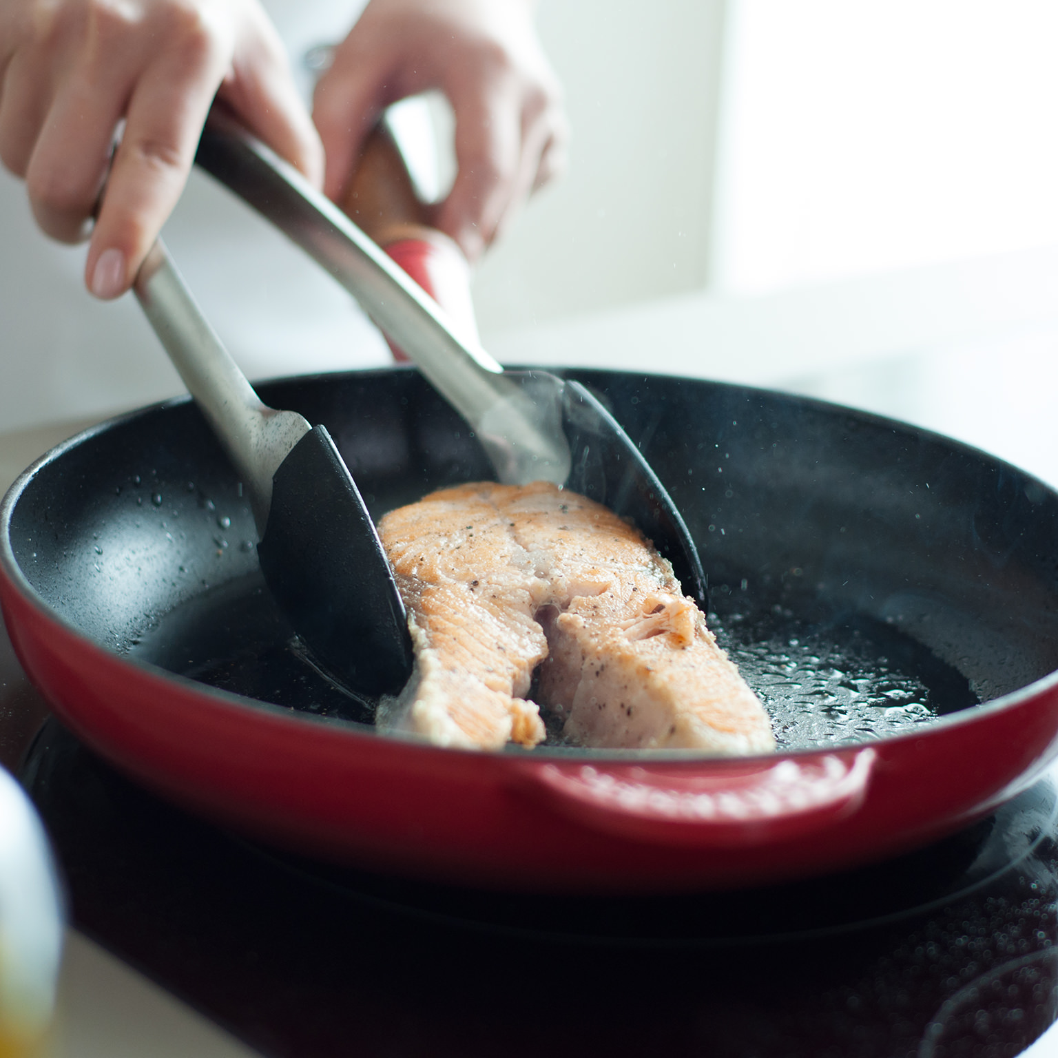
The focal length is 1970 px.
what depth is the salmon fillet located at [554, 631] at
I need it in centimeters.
45.5
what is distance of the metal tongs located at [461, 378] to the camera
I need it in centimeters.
50.3
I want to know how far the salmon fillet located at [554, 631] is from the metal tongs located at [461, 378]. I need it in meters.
0.082
